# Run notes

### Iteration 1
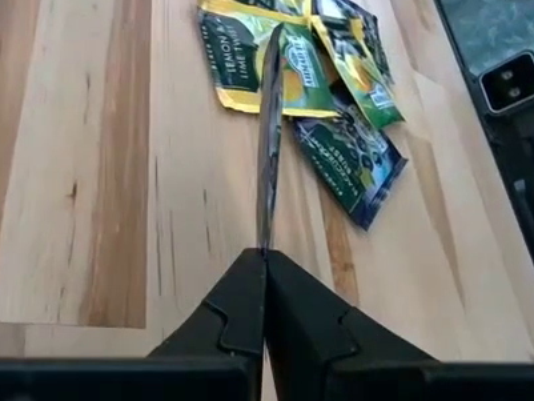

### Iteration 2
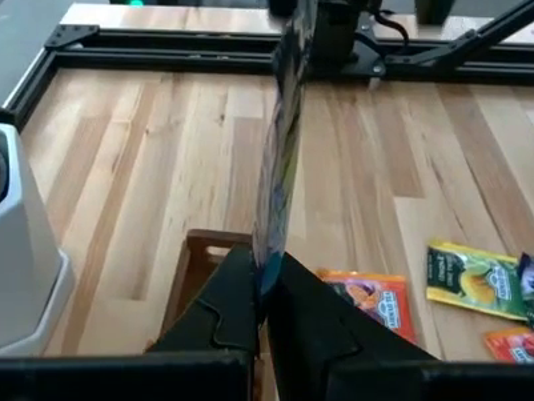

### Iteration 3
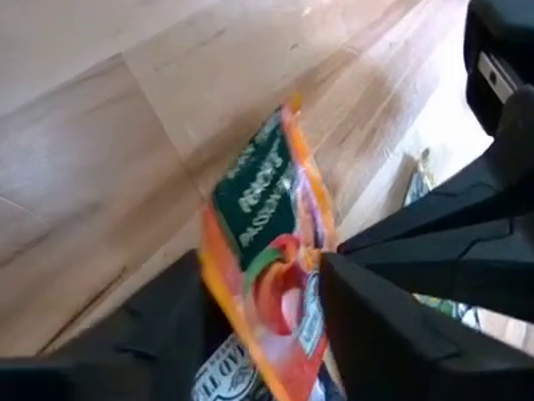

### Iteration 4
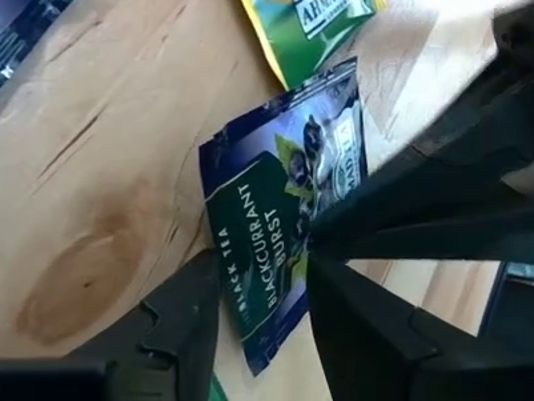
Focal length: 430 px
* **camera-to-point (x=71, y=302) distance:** 7.2 cm
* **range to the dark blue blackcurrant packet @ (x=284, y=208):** 11.2 cm
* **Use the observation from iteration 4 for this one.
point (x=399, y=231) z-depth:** 11.3 cm
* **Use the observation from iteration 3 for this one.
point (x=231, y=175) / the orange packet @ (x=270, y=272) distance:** 2.7 cm
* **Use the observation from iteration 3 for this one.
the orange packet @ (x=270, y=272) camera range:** 11.1 cm
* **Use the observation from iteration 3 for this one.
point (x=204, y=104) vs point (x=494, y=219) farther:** Point (x=494, y=219)
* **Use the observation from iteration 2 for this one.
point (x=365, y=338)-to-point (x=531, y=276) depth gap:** 31.9 cm
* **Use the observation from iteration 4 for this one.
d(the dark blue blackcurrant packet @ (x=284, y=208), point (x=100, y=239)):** 5.1 cm
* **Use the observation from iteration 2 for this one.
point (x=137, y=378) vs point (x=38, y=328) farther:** Point (x=38, y=328)
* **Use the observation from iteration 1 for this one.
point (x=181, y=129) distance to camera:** 16.8 cm
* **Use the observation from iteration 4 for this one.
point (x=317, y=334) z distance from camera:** 9.7 cm
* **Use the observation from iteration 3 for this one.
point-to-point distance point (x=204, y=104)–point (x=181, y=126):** 1.0 cm
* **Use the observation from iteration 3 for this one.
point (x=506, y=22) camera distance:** 16.9 cm
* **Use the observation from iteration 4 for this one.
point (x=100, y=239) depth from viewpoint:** 7.4 cm
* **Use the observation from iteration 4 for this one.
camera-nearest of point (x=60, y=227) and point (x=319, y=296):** Point (x=60, y=227)
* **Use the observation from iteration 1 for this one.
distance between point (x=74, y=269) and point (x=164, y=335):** 3.4 cm
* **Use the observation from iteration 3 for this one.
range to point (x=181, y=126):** 10.4 cm
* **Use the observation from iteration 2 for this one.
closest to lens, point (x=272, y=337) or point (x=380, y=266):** Point (x=272, y=337)
